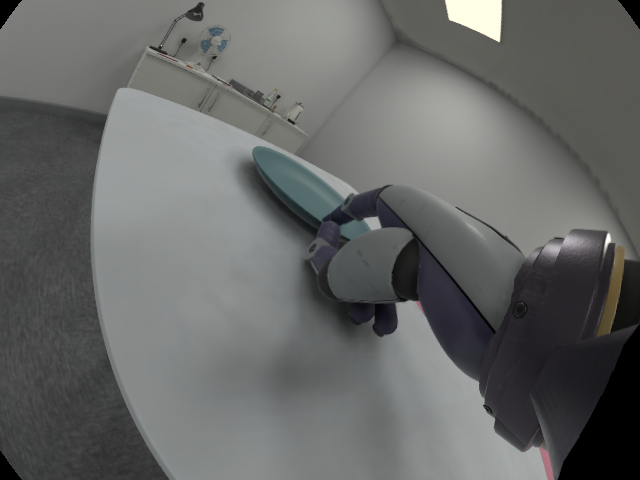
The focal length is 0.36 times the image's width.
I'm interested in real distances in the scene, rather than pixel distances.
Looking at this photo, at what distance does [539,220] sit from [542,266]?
8.613ft

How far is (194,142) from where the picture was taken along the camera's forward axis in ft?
0.63

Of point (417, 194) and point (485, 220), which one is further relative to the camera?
point (485, 220)

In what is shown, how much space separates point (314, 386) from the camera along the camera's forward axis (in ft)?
0.28

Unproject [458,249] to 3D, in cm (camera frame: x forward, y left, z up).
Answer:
(6.0, -4.1, -0.3)

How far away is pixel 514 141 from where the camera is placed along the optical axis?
1.66m

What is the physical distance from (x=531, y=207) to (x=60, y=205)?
11.425 feet

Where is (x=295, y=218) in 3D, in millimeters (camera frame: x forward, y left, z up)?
(215, 23, 20)

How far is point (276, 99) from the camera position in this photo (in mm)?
2128

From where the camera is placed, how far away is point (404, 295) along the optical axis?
81 mm

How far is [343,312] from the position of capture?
5.80 inches

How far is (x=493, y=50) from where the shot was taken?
1.21 m

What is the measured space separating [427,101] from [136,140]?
9.485ft

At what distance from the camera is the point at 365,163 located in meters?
2.56

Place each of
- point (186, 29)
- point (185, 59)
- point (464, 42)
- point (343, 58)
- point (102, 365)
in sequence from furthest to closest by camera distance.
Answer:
1. point (343, 58)
2. point (464, 42)
3. point (185, 59)
4. point (186, 29)
5. point (102, 365)

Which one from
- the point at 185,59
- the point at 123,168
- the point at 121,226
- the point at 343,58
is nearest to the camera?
the point at 121,226

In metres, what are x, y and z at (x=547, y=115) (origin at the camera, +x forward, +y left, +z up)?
(1.261, -2.307, 1.263)

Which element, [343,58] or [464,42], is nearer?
[464,42]

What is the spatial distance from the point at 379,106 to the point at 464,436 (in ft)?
9.91

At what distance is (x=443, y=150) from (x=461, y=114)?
1.697 ft

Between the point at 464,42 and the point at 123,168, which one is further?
the point at 464,42

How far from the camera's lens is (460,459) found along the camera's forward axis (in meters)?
0.08

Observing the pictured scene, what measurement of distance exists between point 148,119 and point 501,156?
2.69 m
